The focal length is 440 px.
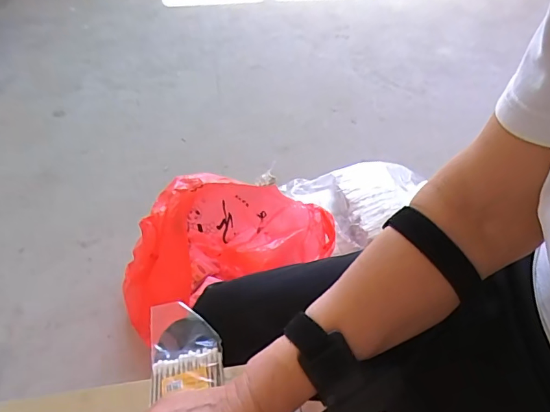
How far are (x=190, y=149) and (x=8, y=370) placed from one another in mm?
760

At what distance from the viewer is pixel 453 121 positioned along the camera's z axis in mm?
1422

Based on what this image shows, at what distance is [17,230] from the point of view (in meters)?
1.15

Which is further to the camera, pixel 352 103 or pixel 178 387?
pixel 352 103

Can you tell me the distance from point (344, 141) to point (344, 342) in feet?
3.79

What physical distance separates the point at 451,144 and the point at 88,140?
46.23 inches

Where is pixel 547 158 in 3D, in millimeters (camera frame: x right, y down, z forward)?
(151, -27, 235)

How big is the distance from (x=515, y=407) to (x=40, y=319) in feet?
3.07

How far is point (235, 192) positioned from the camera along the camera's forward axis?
0.91m

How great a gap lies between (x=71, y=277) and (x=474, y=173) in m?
0.99

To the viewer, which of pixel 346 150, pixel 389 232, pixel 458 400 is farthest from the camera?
pixel 346 150

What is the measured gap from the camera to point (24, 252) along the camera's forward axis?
111.1cm

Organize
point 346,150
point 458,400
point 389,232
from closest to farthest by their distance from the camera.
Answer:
point 389,232 < point 458,400 < point 346,150

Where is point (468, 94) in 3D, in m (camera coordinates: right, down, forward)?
(0.698, -0.401, 1.539)

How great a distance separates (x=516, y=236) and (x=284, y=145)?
3.835 feet

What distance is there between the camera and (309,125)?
1461 millimetres

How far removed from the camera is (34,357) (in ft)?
2.97

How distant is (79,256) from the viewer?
3.555ft

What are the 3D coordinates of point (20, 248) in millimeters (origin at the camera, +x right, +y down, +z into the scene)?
(-631, 105, 1122)

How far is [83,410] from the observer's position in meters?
0.38

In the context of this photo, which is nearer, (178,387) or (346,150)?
(178,387)

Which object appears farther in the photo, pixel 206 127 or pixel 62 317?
pixel 206 127

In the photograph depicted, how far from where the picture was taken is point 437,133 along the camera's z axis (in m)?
1.39
